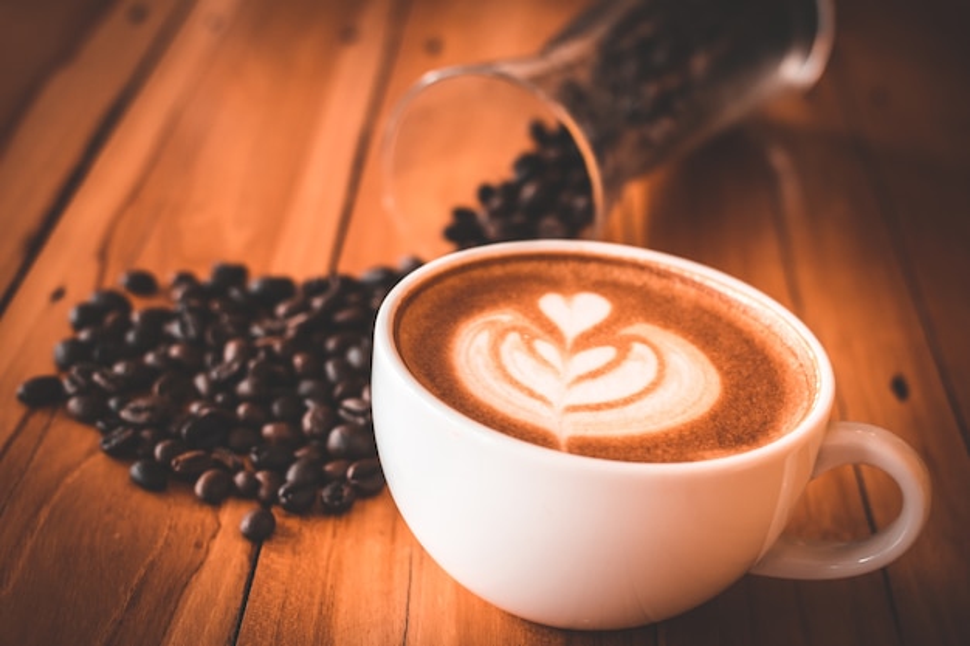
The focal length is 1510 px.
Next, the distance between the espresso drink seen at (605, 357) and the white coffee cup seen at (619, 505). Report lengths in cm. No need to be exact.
5 centimeters.

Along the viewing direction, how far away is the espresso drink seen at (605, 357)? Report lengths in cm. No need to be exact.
35 centimeters.

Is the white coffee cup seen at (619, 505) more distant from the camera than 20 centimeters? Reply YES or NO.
YES.

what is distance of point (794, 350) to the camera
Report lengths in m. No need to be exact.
0.35 meters.

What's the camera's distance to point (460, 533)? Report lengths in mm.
327 millimeters.

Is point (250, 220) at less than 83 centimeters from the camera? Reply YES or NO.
YES.

